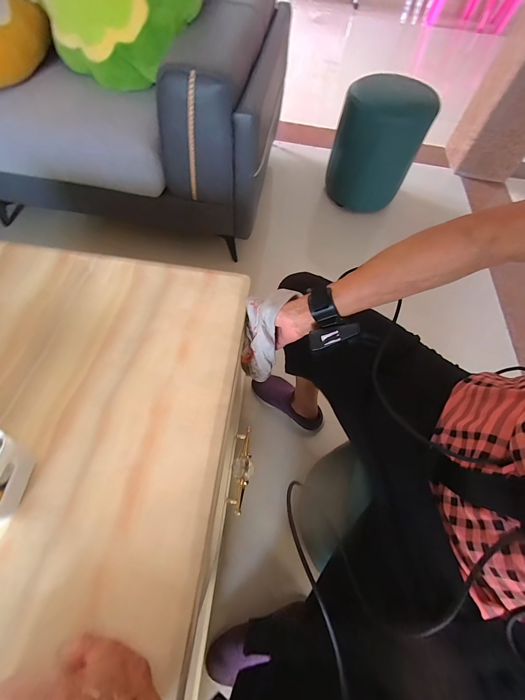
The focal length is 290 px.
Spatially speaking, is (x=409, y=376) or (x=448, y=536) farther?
(x=409, y=376)

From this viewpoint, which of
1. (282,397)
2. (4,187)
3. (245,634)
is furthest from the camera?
(4,187)

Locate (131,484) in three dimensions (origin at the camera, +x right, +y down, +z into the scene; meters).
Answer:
(-0.165, 0.169, 0.364)

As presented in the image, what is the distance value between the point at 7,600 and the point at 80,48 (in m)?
1.340

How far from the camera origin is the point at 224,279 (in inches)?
20.70

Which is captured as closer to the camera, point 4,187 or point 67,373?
point 67,373

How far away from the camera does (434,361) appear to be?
0.443 m

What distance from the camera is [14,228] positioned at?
125.5 centimetres

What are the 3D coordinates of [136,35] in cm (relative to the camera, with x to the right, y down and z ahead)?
(-36.0, -90.1, 82.9)

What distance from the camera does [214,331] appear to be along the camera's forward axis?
18.97 inches

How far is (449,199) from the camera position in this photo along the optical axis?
1566mm

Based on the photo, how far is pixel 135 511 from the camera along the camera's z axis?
35.0 centimetres

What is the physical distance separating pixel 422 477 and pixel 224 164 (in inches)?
35.10

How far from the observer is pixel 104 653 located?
275 mm

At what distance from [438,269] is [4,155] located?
4.211ft

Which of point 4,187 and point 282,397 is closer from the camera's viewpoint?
point 282,397

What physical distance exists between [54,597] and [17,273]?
48.0 cm

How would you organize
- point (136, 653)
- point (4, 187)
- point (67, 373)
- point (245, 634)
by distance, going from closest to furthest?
1. point (136, 653)
2. point (67, 373)
3. point (245, 634)
4. point (4, 187)

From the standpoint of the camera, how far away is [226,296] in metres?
0.515

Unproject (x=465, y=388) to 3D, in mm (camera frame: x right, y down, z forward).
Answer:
(269, 51, 384)

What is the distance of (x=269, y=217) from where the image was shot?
1.580 m

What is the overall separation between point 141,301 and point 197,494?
32.2 centimetres

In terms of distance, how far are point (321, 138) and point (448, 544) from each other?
2.074 metres
